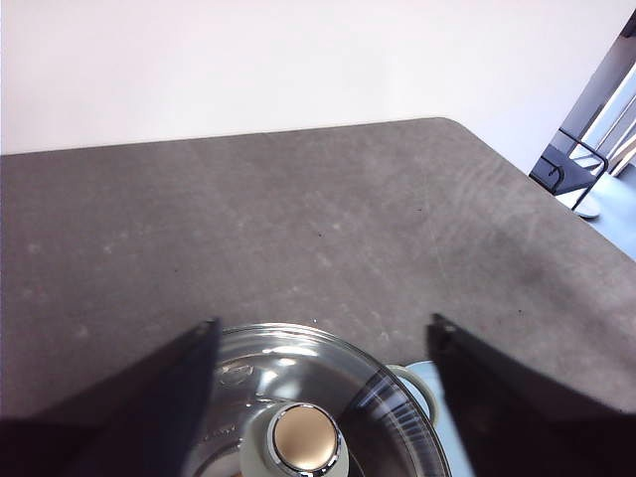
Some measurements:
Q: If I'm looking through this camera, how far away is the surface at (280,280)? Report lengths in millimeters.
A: 617
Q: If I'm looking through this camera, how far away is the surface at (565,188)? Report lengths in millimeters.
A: 1962
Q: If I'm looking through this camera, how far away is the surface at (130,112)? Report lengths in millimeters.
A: 706
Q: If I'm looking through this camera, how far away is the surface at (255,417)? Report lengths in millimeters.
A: 296
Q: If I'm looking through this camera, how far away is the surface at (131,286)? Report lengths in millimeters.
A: 545
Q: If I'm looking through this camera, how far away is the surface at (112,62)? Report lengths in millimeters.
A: 639
